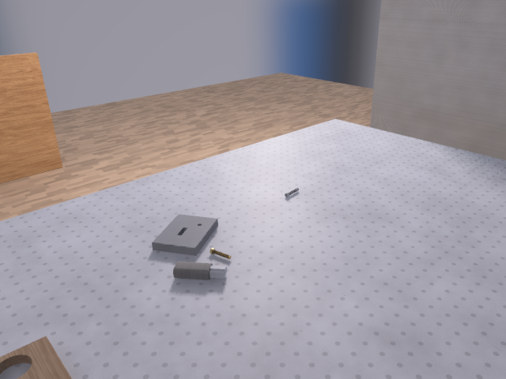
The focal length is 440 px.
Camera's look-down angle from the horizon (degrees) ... 25
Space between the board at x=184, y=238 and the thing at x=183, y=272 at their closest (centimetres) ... 3
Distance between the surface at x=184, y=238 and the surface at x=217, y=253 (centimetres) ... 5
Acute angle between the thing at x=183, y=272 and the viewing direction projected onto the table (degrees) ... 81
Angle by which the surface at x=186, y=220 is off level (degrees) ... 0
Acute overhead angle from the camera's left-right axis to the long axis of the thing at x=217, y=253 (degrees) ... 35
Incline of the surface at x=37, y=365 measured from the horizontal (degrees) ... 0
